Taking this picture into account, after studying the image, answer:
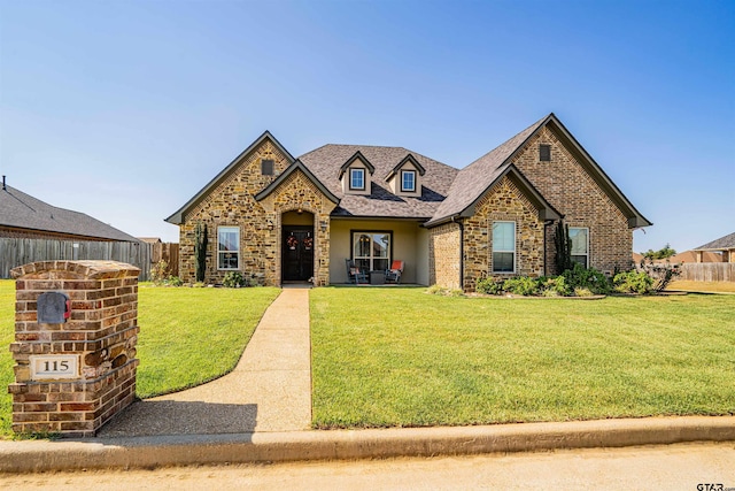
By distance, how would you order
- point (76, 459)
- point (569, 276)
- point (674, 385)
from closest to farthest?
point (76, 459) → point (674, 385) → point (569, 276)

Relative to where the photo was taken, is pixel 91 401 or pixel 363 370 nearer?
pixel 91 401

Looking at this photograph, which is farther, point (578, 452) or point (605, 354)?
point (605, 354)

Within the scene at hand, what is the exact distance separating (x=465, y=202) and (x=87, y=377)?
13.2 m

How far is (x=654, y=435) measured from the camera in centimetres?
358

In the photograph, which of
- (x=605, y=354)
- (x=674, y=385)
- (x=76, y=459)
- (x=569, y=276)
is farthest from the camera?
(x=569, y=276)

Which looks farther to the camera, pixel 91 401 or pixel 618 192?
pixel 618 192

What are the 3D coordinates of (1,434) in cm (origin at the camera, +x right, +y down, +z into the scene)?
(-312, 161, 334)

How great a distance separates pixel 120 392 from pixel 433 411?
309 cm

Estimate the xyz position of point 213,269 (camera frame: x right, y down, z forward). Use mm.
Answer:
(-6328, 988, 16031)

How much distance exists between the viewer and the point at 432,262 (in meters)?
17.0

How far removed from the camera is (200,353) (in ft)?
19.1

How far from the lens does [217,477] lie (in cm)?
303

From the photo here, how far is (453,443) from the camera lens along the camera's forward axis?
337cm

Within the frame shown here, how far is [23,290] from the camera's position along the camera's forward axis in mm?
3328

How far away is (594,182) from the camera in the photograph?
16.8 m

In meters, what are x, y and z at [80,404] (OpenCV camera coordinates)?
(-2.48, 1.37, 3.39)

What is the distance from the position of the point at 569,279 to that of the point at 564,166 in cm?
546

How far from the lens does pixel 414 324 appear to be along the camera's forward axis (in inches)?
309

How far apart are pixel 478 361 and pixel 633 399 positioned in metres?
1.81

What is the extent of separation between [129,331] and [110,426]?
0.89 meters

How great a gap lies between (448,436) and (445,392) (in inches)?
35.0

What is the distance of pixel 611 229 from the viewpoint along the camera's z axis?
16.7 metres
